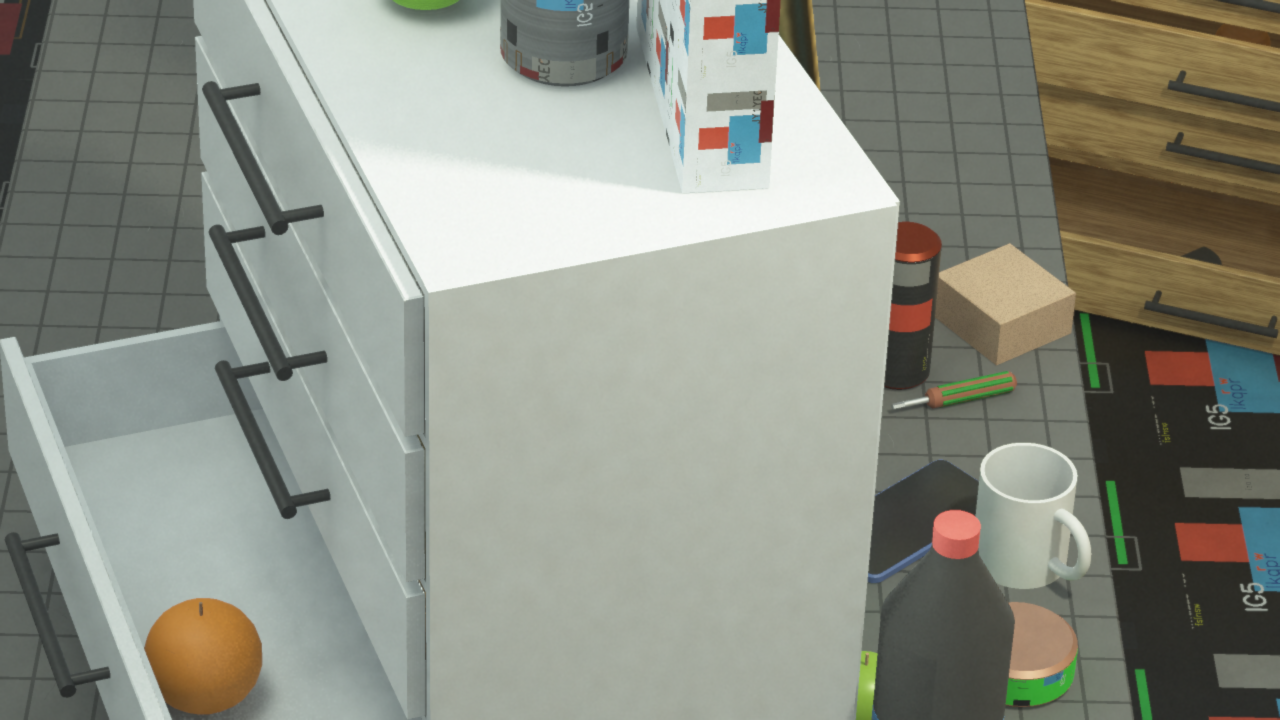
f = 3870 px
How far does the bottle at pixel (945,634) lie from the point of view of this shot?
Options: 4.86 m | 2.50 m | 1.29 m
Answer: 2.50 m
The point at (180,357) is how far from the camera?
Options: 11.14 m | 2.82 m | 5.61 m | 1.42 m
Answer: 2.82 m
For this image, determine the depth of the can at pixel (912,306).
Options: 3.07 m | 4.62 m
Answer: 3.07 m
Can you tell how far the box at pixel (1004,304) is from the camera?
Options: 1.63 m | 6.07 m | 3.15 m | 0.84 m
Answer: 3.15 m
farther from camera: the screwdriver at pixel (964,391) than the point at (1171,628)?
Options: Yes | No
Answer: No
